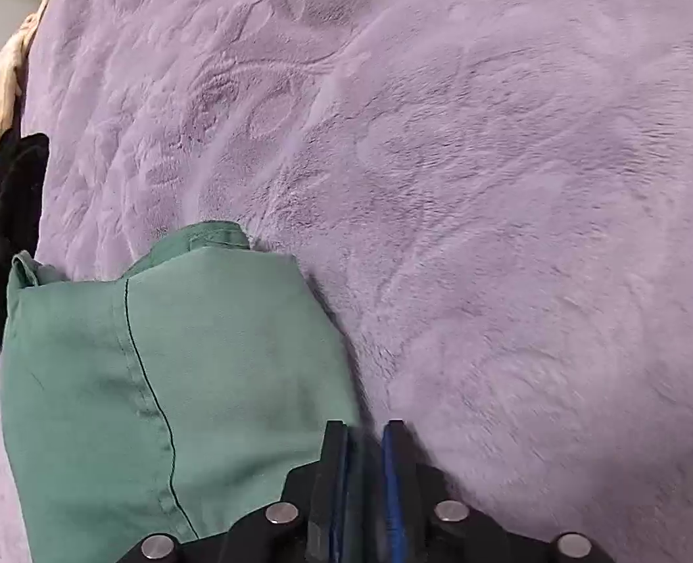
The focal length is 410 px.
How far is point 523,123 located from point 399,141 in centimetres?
4.2

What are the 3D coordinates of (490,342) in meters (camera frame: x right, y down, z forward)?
(0.040, 0.016, 0.108)

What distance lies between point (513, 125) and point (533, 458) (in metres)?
0.097

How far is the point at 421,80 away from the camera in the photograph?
5.10 inches

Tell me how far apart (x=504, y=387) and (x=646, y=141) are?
0.083 metres

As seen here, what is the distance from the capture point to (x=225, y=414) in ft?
0.416

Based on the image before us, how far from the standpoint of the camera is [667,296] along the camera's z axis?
0.266 ft

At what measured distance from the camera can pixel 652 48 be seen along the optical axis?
8.4 centimetres

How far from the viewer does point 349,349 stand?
13.6 cm

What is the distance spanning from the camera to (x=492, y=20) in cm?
11.6

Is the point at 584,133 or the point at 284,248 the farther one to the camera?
the point at 284,248

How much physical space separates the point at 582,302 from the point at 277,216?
0.116 metres

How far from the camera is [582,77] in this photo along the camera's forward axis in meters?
0.098

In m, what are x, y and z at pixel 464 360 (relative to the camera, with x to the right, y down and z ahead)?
(0.034, 0.022, 0.111)

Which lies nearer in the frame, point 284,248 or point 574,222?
point 574,222

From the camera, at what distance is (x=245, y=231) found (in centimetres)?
16.9

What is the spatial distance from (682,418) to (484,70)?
11.9 centimetres

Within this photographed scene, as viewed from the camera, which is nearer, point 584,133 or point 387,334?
point 584,133

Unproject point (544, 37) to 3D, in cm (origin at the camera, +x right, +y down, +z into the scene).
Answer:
(6.3, -8.3, 10.5)

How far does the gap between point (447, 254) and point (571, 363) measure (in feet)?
0.157

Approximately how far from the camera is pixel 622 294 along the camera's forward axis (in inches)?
3.49
